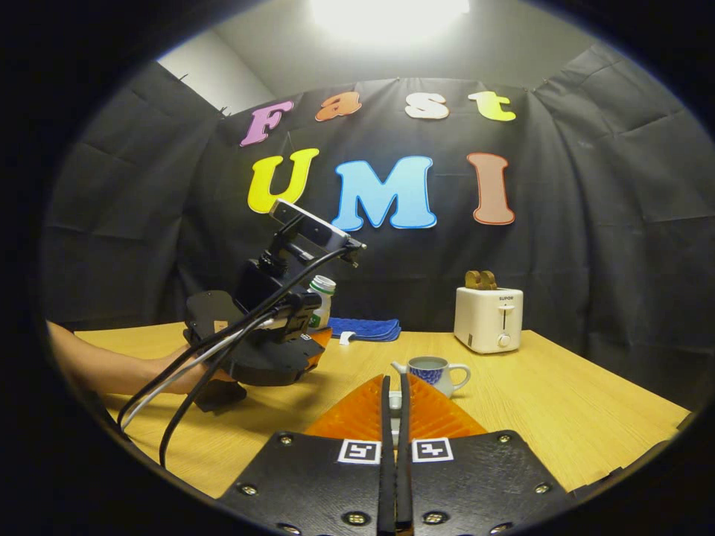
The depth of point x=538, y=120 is 23.5 in.
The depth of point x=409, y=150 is 30.4 in.
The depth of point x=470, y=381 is 12.1 in.
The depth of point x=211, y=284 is 35.0 in.
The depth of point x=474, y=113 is 28.7 in.
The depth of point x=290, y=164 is 34.7 in.
